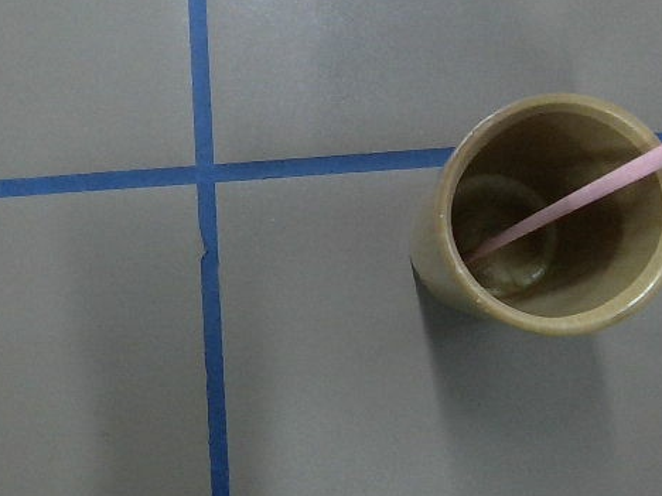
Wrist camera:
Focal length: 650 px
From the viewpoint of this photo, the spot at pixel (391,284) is 352 mm away.
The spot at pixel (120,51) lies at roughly 364 mm from the camera.
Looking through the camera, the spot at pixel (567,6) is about 355 mm away.
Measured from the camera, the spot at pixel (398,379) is 349 mm away.
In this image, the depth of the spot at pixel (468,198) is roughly 343 mm.
